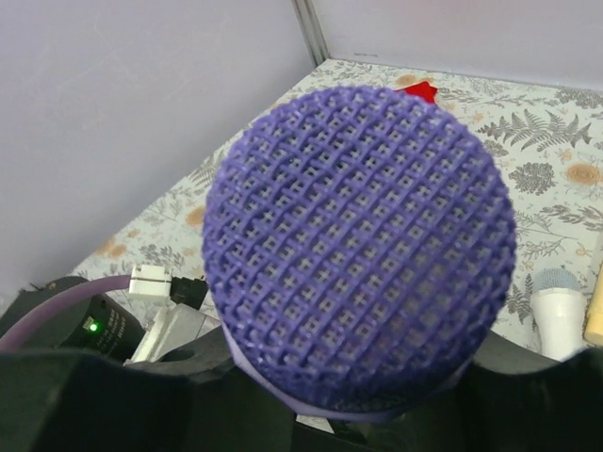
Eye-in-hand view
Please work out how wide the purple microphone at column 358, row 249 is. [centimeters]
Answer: 5.2cm.
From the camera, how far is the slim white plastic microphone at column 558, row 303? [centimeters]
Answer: 36.9cm.
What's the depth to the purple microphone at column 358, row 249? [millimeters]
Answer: 66mm.
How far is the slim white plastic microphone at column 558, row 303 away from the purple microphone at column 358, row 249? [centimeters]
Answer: 36.1cm.
